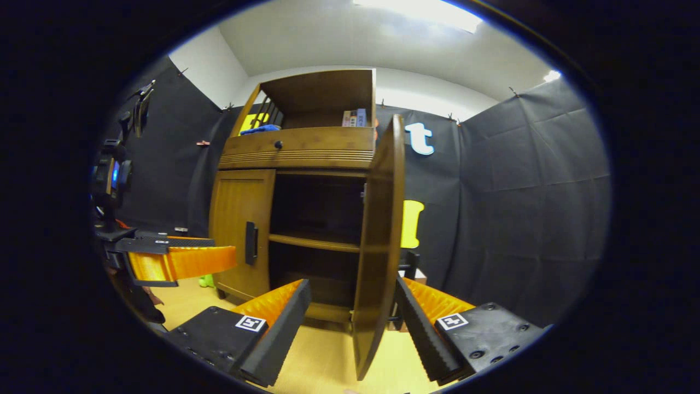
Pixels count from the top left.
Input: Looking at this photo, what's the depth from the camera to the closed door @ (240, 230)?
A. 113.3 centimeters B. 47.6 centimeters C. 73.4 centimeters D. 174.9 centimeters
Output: B. 47.6 centimeters
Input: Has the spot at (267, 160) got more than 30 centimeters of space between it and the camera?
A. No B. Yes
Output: B. Yes
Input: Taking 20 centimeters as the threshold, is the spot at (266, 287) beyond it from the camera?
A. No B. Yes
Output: B. Yes
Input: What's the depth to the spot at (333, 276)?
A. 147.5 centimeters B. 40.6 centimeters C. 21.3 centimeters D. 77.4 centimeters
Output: D. 77.4 centimeters
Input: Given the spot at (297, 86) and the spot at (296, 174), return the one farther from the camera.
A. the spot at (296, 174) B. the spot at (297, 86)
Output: B. the spot at (297, 86)
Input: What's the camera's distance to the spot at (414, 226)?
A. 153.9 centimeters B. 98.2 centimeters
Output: B. 98.2 centimeters
